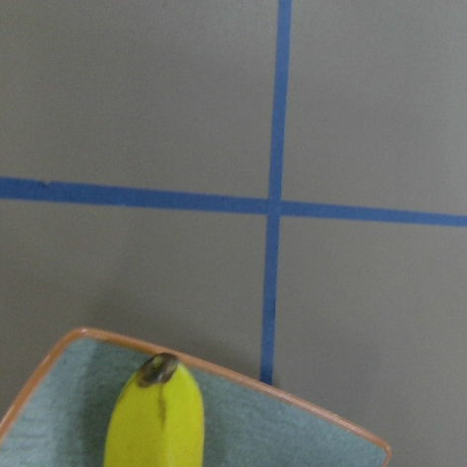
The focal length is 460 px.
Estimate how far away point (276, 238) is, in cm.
30.4
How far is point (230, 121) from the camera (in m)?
0.280
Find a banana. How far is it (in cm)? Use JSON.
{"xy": [154, 435], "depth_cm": 16.8}
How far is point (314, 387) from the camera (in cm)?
32.8
